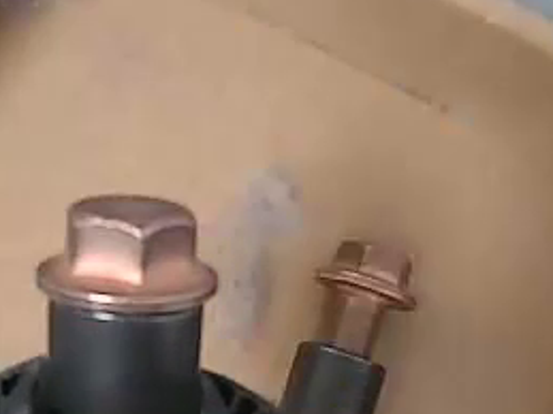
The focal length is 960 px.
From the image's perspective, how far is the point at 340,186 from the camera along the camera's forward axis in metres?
0.216

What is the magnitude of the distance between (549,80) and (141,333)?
0.407 feet

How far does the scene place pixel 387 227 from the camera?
0.706 ft

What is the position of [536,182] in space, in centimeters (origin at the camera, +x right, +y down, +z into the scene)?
(5.8, -0.5, 22.4)

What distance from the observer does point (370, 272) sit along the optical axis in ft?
0.659

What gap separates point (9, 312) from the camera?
0.658 ft

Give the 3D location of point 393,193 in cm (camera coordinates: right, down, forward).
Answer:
(2.6, -0.3, 21.7)

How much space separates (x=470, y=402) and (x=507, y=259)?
3.3 cm

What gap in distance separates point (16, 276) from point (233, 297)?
0.155 feet

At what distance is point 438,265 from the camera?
0.215 meters

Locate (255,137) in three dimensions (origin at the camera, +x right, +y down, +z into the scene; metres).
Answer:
(-0.005, -0.016, 0.217)

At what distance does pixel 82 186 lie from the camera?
0.209 m

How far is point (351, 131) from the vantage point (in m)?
0.220

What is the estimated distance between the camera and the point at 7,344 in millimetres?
199

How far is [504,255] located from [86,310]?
132mm

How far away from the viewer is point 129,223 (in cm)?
10.7

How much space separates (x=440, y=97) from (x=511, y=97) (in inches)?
0.66

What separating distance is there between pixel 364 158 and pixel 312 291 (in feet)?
0.107
